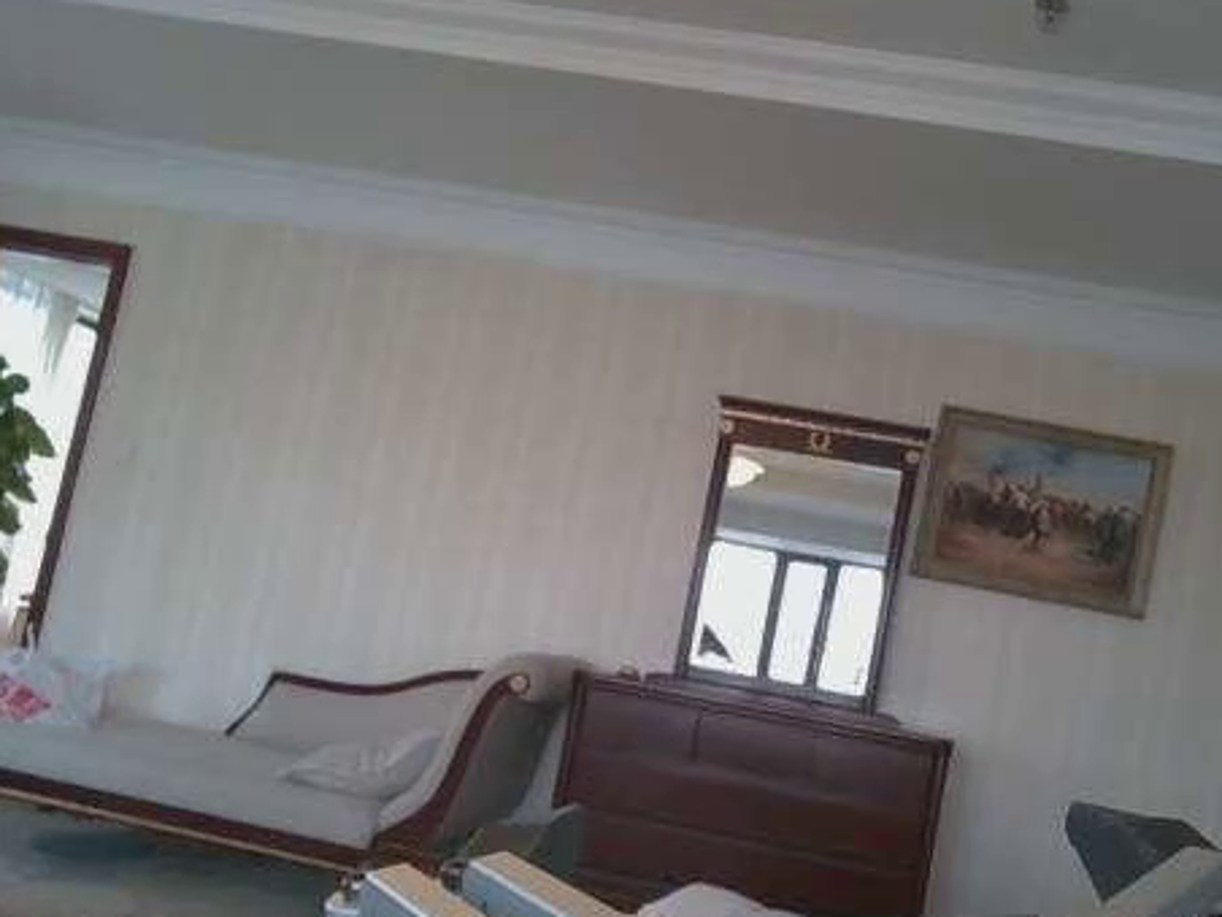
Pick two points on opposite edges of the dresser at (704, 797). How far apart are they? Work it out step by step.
True size ~ 114.0 cm
Endpoints: (557, 771), (932, 838)
Size in the image = sqrt((932 - 557)**2 + (838 - 771)**2) = 381 px
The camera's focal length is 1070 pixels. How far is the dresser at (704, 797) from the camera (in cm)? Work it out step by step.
Depth = focal length * true size / size in the image = 1070 * 114.0 / 381 = 320.2 cm
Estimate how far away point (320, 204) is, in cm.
391.3
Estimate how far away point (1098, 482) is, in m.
3.667
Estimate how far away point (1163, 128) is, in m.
2.753
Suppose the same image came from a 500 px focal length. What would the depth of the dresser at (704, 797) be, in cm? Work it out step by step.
Depth = focal length * true size / size in the image = 500 * 114.0 / 381 = 149.6 cm
